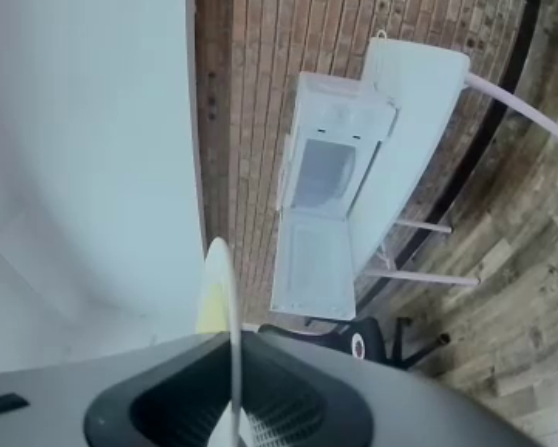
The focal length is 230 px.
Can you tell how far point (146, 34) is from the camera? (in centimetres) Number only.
63

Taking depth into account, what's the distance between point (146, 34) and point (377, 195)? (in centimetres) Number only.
98

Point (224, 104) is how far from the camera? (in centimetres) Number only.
97

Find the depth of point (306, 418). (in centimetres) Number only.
6

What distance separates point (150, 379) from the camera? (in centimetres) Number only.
6

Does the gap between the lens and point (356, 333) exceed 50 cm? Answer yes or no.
Yes

